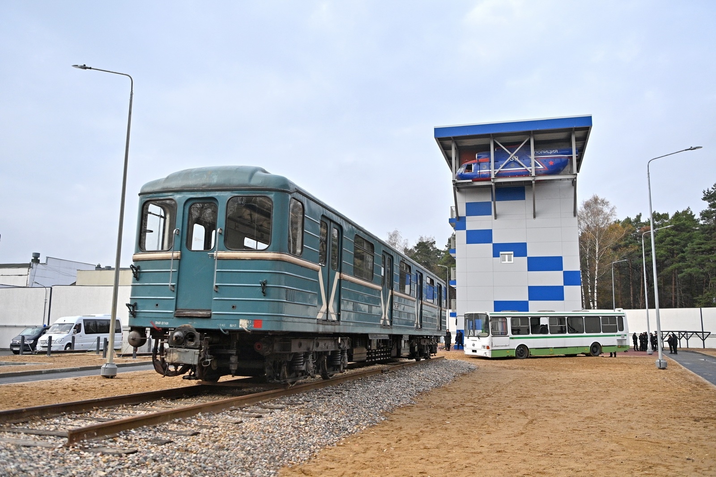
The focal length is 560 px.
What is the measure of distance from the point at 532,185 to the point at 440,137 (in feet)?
19.3

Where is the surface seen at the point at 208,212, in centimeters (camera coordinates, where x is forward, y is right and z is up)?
(850, -228, 40)

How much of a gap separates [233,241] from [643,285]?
6575 centimetres

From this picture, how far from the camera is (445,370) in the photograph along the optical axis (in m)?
16.3

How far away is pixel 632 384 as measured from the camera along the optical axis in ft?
48.4

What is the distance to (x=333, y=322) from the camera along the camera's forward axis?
10.1 m

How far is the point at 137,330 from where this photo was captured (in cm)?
866

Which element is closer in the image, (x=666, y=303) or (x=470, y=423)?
(x=470, y=423)

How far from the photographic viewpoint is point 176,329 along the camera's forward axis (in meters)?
7.94

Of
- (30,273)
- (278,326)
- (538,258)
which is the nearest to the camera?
(278,326)

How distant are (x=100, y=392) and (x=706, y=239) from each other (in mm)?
57467

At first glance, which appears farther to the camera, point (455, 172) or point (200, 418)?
point (455, 172)

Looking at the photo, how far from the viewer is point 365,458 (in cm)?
600

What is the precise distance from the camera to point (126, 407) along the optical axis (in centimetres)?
724

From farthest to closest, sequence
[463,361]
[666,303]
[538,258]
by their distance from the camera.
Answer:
[666,303] → [538,258] → [463,361]

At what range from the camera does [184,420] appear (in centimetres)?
639

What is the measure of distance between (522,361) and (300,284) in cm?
1789

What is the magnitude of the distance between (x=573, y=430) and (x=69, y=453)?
21.2ft

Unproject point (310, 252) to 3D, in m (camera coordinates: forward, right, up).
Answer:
(9.11, -0.78, -0.23)

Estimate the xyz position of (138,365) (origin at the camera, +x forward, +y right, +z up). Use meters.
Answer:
(17.36, -6.84, -3.96)

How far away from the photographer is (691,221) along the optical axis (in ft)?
201

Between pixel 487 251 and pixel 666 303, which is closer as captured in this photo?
pixel 487 251

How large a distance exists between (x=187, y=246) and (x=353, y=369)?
7.68 m
